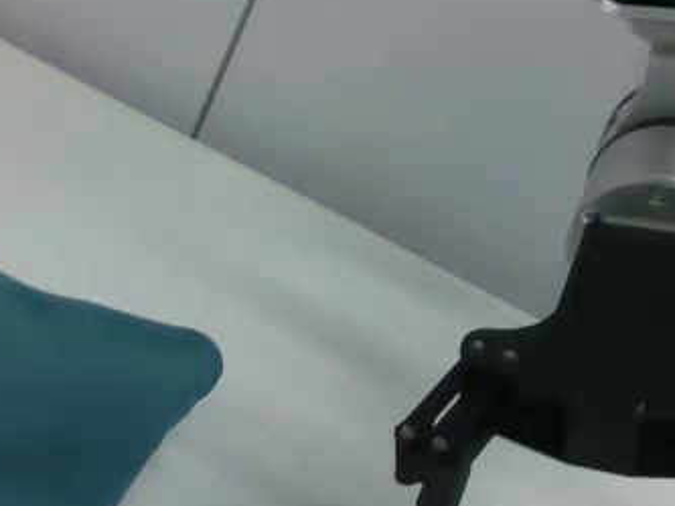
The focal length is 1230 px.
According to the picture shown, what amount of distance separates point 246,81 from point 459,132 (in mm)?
156

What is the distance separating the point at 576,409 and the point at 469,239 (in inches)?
19.83

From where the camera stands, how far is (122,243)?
2.099 feet

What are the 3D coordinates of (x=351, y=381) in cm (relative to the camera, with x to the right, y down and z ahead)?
(0.7, 6.4, 61.1)

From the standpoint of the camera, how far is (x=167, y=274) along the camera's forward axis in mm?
627

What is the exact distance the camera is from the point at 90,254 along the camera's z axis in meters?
0.61

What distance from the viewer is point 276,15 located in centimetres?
87.1

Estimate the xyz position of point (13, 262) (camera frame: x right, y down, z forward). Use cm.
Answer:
(-14.9, 0.4, 55.9)

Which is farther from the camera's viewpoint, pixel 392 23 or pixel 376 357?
pixel 392 23

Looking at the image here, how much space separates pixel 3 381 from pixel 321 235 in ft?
1.26

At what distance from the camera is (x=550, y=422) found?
399 millimetres

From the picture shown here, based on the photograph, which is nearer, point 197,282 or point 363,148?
point 197,282

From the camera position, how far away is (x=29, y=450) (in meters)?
0.42

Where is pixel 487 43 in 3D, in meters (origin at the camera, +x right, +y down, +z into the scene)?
(0.100, -0.141, 0.848)

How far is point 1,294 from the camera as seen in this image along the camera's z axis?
1.655 feet

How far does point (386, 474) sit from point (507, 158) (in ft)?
1.25

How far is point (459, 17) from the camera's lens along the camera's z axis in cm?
84.7

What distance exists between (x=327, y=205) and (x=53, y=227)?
1.027 ft

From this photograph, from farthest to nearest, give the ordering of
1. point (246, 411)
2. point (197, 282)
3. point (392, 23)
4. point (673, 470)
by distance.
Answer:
1. point (392, 23)
2. point (197, 282)
3. point (246, 411)
4. point (673, 470)

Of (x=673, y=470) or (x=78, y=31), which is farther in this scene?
(x=78, y=31)

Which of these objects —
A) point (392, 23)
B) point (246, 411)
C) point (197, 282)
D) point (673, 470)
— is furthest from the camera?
point (392, 23)

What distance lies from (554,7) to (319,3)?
0.16m

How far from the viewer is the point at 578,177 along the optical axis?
0.86 metres
